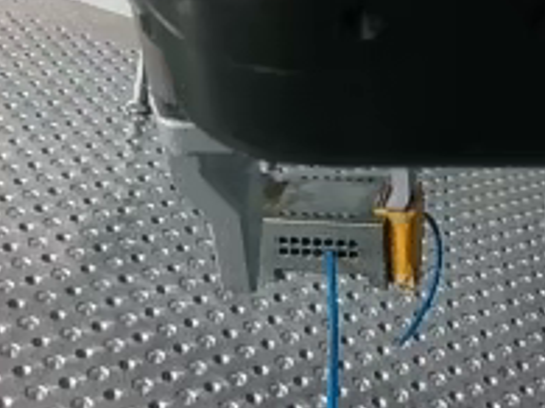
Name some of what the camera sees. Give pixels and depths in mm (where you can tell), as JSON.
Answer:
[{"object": "connector", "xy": [320, 236], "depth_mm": 281}, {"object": "cable", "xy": [333, 375]}]

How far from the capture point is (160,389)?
1.276 feet

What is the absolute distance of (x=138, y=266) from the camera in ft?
1.514

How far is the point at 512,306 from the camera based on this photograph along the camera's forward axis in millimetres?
517

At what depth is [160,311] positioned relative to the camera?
43.6 centimetres

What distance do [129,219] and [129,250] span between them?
0.029 m

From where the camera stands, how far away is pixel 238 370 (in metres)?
0.411

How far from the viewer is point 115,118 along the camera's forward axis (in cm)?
59.3

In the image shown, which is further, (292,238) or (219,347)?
(219,347)

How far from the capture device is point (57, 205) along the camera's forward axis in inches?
19.40

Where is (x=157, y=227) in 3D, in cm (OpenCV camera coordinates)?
(-6.6, 1.4, 49.5)

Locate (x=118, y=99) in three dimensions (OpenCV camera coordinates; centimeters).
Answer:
(-10.9, -7.5, 62.0)

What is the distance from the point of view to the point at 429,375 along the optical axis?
0.440 metres

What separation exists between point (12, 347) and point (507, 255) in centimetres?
32.4

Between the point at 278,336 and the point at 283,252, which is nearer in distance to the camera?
the point at 283,252

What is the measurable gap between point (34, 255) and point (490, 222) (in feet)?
1.034

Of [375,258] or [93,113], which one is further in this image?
[93,113]

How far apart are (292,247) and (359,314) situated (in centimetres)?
19.6
